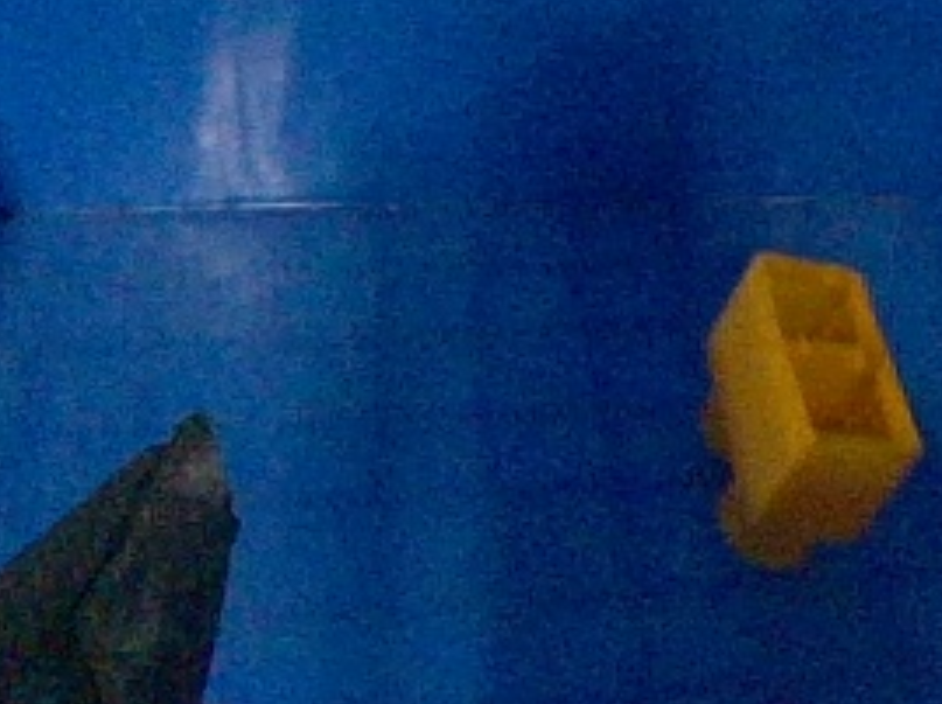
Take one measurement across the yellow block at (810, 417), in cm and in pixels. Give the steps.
Actual size ≈ 7.3 cm
Opposite edges: (786, 257), (829, 541)
Apparent size = √((829 − 786)² + (541 − 257)²) = 287 px
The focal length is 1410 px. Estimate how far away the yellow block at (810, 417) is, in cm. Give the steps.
Depth = focal length × actual size / apparent size = 1410 × 7.3 / 287 = 35.9 cm
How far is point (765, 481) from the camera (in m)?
0.351
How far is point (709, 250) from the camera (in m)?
0.465
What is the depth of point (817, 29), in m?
0.452
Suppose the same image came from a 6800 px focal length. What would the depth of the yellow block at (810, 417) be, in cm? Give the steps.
Depth = focal length × actual size / apparent size = 6800 × 7.3 / 287 = 173.0 cm
